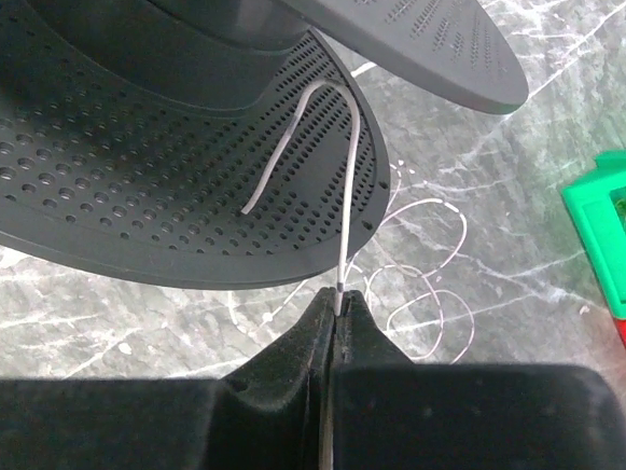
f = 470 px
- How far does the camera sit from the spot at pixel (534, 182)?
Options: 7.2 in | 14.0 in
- 14.0 in
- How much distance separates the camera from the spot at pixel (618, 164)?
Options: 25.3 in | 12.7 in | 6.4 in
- 12.7 in
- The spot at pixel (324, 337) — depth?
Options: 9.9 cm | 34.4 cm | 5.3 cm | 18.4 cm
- 9.9 cm
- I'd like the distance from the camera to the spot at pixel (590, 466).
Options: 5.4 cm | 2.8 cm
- 2.8 cm
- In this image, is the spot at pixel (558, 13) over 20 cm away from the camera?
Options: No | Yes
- Yes
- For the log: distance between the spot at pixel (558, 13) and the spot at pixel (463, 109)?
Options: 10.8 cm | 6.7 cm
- 10.8 cm
